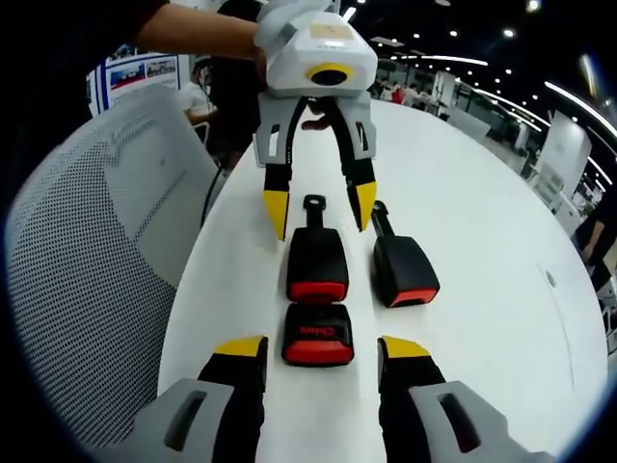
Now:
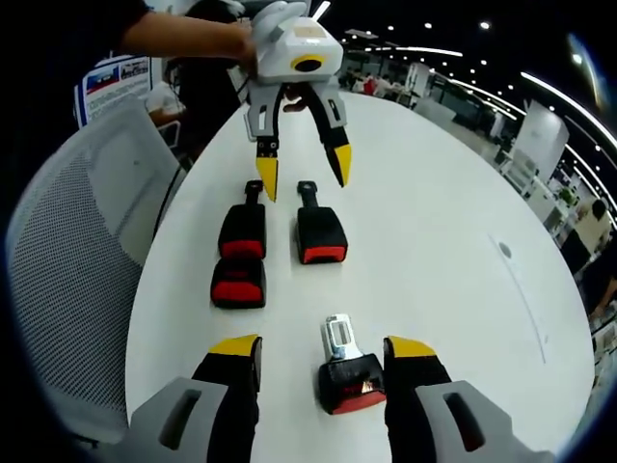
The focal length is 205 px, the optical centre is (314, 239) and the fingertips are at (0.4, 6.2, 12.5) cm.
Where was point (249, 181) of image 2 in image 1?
[307, 196]
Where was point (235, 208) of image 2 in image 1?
[298, 232]
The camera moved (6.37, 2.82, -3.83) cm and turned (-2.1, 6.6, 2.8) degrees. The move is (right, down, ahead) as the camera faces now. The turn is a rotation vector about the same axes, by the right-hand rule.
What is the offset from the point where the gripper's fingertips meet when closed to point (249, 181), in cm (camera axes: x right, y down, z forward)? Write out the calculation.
Match in image 1: (307, 196)
Lens distortion: too large to triangulate
Depth ≈ 30.1 cm
Right of the camera ≈ -10.3 cm
Down from the camera ≈ -9.0 cm
From the fingertips = (right, down, depth) - fingertips = (-10.3, -9.0, 30.1) - (0.4, 6.2, 12.5) = (-10.7, -15.2, 17.6) cm
Between the fingers? no
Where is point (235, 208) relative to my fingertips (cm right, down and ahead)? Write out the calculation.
Match in image 1: (298, 232)
Lens distortion: too large to triangulate
Depth ≈ 22.6 cm
Right of the camera ≈ -9.3 cm
Down from the camera ≈ -3.6 cm
From the fingertips = (right, down, depth) - fingertips = (-9.3, -3.6, 22.6) - (0.4, 6.2, 12.5) = (-9.7, -9.8, 10.1) cm
Between the fingers? no
